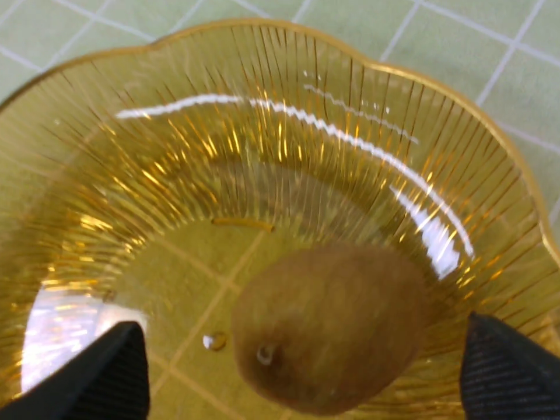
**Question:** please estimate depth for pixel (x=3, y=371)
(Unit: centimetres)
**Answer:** 20.1 centimetres.

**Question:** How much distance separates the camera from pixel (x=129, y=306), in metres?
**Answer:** 0.214 metres.

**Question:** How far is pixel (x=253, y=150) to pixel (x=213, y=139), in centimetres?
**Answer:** 1.8 centimetres.

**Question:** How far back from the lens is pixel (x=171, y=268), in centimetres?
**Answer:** 21.8 centimetres.

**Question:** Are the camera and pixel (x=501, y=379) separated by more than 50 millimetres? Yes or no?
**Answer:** Yes.

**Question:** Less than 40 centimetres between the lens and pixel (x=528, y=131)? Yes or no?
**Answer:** Yes.

